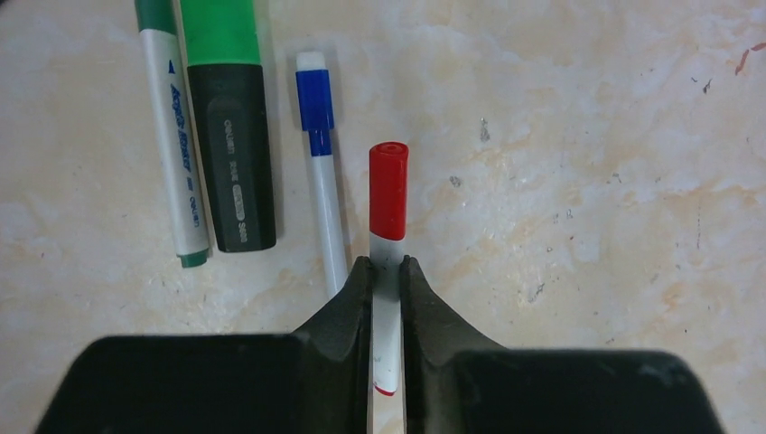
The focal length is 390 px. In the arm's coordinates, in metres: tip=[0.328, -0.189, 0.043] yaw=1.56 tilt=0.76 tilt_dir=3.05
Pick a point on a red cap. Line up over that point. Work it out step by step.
Red cap: pixel (389, 154)
Spot straight below the gripper: (384, 252)
Gap right in the picture ≈ -0.002 m
Gap up in the picture ≈ 0.041 m
Picture right, in the arm's axes = (cos(yaw), sin(yaw)) = (cos(1.56), sin(1.56)) = (0.011, 1.000)
Picture up, in the arm's axes = (-sin(yaw), cos(yaw)) = (-1.000, 0.011)
Move = gap right × picture right + gap up × picture up = -0.002 × (0.011, 1.000) + 0.041 × (-1.000, 0.011) = (-0.041, -0.002) m
New position = tip + move = (0.328, -0.189) + (-0.041, -0.002) = (0.287, -0.191) m
Length of the move = √((-0.041)² + (-0.002)²) = 0.041 m
Lined up to begin with (within 0.02 m)? 0.041 ≥ 0.02, so no
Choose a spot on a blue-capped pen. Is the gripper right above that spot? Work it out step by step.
Blue-capped pen: pixel (312, 76)
Spot straight below the gripper: (384, 252)
Gap right in the picture ≈ -0.029 m
Gap up in the picture ≈ 0.073 m
Picture right, in the arm's axes = (cos(yaw), sin(yaw)) = (cos(1.56), sin(1.56)) = (0.011, 1.000)
Picture up, in the arm's axes = (-sin(yaw), cos(yaw)) = (-1.000, 0.011)
Move = gap right × picture right + gap up × picture up = -0.029 × (0.011, 1.000) + 0.073 × (-1.000, 0.011) = (-0.073, -0.028) m
New position = tip + move = (0.328, -0.189) + (-0.073, -0.028) = (0.255, -0.217) m
Length of the move = √((-0.073)² + (-0.028)²) = 0.078 m
Lined up (within 0.02 m)? 0.078 ≥ 0.02, so no
